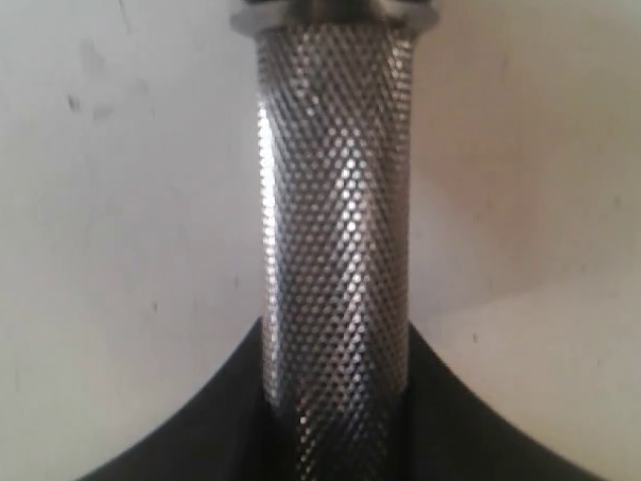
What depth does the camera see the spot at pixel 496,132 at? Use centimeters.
Around 12.4 cm.

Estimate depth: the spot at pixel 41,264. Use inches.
Maybe 5.8 in.

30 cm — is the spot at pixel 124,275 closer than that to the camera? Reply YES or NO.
YES

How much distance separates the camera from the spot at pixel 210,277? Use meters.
0.140 m.

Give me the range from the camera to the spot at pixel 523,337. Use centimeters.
Roughly 13.2 cm.

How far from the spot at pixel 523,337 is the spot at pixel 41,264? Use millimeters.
It's about 130 mm.

